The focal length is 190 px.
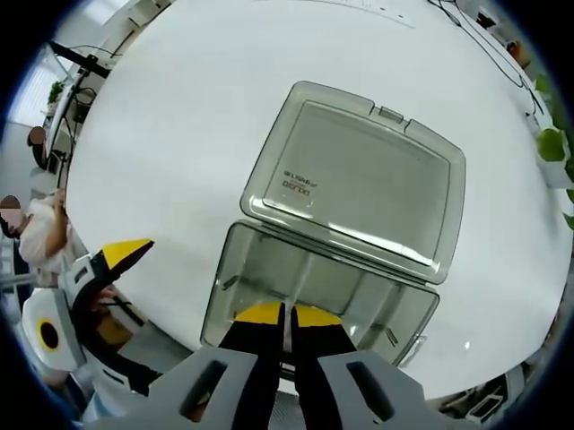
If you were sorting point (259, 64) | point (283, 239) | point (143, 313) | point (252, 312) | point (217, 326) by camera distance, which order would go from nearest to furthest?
1. point (252, 312)
2. point (283, 239)
3. point (217, 326)
4. point (259, 64)
5. point (143, 313)

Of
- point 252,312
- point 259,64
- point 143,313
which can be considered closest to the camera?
point 252,312

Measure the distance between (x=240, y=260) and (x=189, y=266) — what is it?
62 millimetres

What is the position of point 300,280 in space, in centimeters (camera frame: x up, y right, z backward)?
(-5.3, 1.1, -15.6)

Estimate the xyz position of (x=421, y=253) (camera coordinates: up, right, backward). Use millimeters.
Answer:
(-26, 100, -115)

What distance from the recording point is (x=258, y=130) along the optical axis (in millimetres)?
161

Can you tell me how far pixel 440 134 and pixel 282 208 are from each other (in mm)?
182

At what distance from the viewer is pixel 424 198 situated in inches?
4.66

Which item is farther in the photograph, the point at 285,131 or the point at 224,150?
the point at 224,150

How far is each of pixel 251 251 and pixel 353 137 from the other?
0.411 ft

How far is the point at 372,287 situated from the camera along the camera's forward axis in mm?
147

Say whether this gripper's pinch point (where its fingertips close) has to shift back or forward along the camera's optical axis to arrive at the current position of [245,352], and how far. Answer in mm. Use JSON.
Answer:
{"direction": "back", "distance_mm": 69}

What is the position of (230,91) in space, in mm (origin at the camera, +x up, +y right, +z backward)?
(138, -63, -166)

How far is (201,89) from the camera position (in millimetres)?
172

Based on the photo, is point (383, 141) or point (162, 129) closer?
point (383, 141)

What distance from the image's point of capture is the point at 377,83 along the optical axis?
14.4cm

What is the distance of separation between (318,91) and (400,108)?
9.1cm

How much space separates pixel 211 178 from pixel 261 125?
69 mm

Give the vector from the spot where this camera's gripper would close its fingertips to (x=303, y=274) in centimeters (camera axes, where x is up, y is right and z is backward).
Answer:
(1.5, 0.9, -3.0)

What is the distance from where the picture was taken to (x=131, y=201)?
7.38 inches

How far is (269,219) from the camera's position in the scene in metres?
0.12

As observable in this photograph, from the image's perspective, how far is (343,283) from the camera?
151 mm

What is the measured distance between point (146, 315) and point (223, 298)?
0.17 meters

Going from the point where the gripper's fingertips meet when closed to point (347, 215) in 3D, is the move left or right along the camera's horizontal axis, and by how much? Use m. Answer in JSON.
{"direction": "right", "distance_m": 0.036}

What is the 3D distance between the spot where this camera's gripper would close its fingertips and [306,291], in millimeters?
32

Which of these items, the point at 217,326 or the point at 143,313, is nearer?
the point at 217,326

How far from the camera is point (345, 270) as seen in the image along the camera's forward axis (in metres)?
0.15
